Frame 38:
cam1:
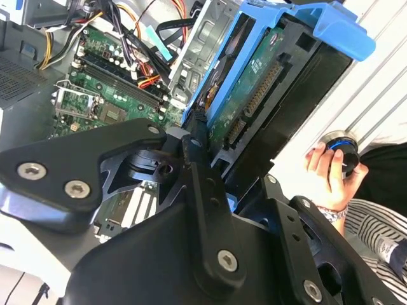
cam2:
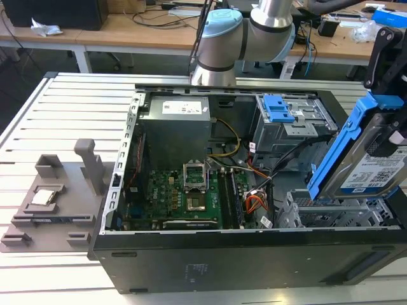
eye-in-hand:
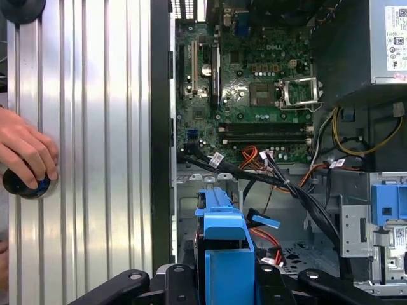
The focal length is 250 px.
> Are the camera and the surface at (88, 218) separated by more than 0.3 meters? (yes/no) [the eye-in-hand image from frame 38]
Yes.
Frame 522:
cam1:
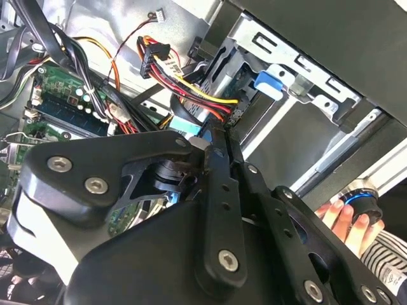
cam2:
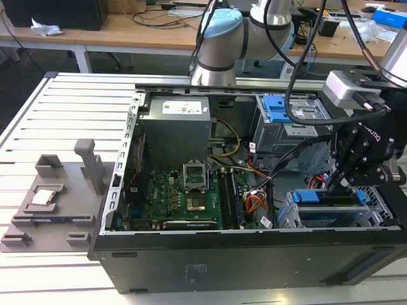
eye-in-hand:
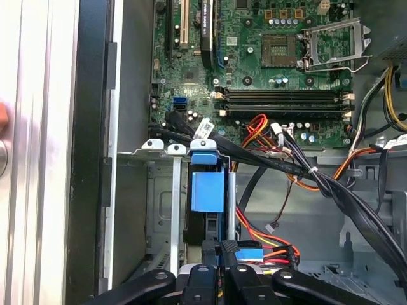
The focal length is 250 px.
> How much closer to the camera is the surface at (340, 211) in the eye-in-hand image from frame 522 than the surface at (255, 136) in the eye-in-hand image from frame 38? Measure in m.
0.113 meters.
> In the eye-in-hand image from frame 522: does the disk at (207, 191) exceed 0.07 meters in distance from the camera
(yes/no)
Yes.
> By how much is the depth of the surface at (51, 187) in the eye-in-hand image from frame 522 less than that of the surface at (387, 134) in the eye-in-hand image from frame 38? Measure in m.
0.068 meters.
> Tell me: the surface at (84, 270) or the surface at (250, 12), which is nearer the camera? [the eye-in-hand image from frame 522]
The surface at (84, 270).
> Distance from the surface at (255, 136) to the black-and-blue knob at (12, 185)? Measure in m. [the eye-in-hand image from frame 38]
0.397 meters.
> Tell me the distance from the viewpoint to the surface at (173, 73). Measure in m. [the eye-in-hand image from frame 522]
0.317 meters.
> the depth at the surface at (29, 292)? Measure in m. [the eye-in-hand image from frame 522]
0.333 meters.
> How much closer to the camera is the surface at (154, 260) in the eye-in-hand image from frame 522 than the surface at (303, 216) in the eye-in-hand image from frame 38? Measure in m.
0.165 meters.
